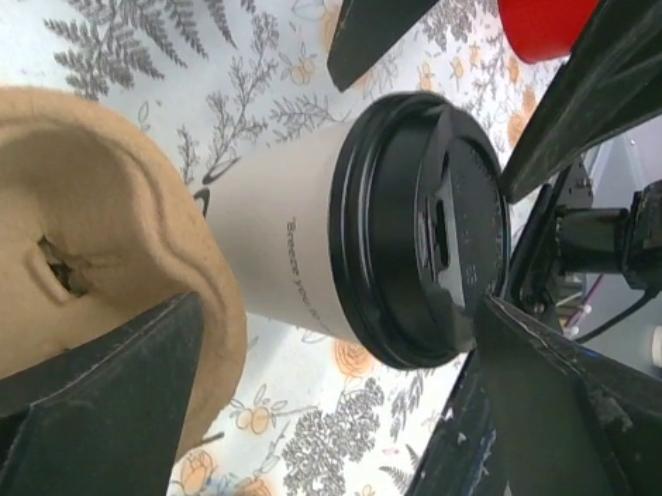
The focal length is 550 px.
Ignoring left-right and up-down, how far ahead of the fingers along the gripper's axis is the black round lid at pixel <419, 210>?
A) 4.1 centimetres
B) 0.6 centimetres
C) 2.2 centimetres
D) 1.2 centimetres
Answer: C)
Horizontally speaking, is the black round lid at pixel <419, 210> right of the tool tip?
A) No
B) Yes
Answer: B)
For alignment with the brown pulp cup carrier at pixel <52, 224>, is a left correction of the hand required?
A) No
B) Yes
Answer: B)
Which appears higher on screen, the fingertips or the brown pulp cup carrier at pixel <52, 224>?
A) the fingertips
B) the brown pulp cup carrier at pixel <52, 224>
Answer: B)
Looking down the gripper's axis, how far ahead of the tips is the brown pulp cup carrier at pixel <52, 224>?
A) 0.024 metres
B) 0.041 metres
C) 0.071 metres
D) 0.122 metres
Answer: A)
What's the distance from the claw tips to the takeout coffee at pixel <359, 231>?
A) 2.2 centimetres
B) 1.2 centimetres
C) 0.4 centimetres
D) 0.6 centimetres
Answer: A)
